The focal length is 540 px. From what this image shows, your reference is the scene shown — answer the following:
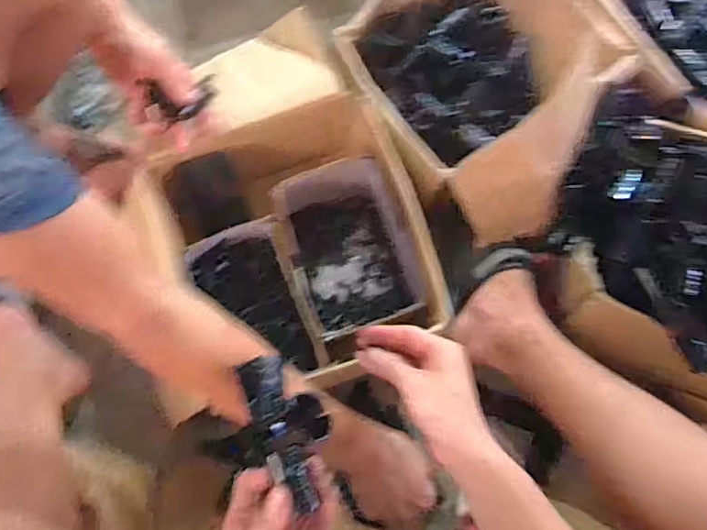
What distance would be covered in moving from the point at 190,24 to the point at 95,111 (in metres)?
0.217

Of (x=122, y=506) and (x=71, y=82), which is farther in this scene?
(x=71, y=82)

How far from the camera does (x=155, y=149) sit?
2.172 ft

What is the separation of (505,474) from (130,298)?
34.6 centimetres

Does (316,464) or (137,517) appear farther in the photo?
(137,517)

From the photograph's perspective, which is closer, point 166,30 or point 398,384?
point 398,384

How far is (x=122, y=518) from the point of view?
57.9 centimetres

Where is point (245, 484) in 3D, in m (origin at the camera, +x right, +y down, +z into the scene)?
(-0.092, 0.187, 0.463)

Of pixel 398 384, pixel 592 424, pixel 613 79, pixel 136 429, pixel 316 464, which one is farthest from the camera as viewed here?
pixel 136 429

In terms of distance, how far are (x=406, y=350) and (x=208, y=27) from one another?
672mm

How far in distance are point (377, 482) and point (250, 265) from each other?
29.9cm

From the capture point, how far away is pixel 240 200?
2.428ft

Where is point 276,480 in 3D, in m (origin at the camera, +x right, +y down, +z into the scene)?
(-0.060, 0.169, 0.426)

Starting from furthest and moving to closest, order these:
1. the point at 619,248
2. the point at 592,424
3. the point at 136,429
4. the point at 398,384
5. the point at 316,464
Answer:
the point at 136,429 > the point at 619,248 > the point at 592,424 > the point at 398,384 > the point at 316,464

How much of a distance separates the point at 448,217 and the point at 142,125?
1.286 feet

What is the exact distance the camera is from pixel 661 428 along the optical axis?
54.0cm

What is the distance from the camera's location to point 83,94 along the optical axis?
82.0 cm

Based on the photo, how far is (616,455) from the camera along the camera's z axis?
1.829 ft

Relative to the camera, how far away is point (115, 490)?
23.16 inches

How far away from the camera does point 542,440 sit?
0.668 metres

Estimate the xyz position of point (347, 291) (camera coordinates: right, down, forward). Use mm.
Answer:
(-8, 36, 745)

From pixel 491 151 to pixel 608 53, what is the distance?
10.40 inches

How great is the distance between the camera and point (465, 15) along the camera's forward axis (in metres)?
0.746
